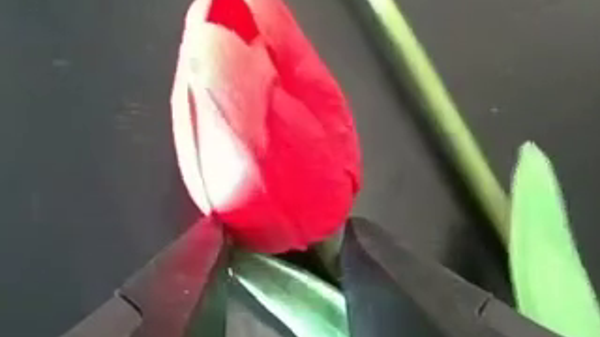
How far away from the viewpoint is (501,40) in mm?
142

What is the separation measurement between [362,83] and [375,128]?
0.44 inches

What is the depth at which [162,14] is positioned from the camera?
130mm

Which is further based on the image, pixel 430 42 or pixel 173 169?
pixel 430 42

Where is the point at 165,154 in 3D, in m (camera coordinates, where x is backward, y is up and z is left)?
(-0.115, 0.003, 0.026)

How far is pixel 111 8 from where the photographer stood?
12.8 centimetres

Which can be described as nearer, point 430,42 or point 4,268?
point 4,268

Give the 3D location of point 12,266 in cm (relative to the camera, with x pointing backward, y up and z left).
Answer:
(-10.1, -1.7, 5.0)

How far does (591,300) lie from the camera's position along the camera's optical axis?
0.115 metres

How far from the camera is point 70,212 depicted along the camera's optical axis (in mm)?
107

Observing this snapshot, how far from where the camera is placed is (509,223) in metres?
0.119

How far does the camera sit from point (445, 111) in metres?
0.129

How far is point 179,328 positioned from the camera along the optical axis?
6.5 cm

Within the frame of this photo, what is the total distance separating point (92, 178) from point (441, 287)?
6.5 cm

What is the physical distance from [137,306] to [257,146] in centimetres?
3.6

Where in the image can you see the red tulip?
(263, 124)

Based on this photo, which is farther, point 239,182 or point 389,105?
point 389,105
